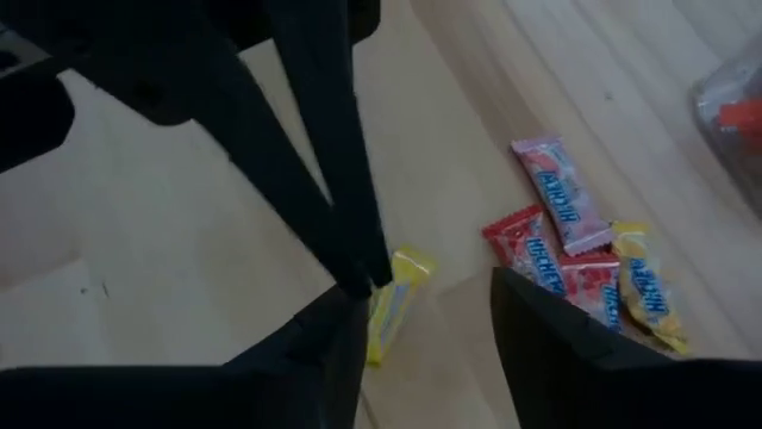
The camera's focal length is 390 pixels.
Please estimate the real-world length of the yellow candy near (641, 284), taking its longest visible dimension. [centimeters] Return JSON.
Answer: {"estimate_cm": 5.4}
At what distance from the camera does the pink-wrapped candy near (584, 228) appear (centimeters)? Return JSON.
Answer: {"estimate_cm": 17.8}
